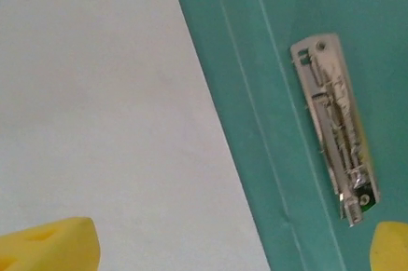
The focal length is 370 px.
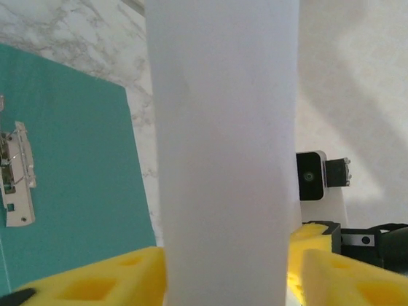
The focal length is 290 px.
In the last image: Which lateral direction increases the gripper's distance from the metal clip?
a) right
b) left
a)
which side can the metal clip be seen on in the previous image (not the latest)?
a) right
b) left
a)
